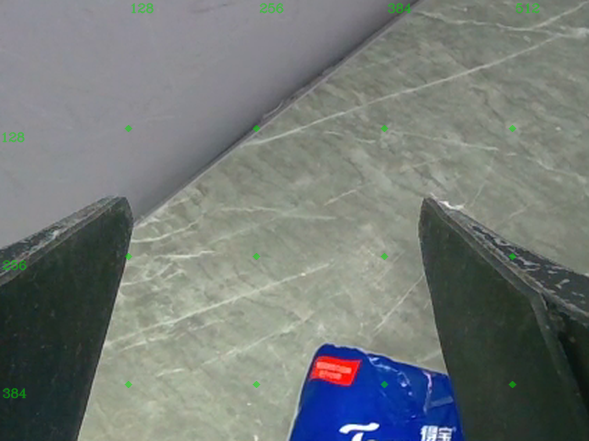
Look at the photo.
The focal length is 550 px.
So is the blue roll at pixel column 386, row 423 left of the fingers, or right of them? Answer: Right
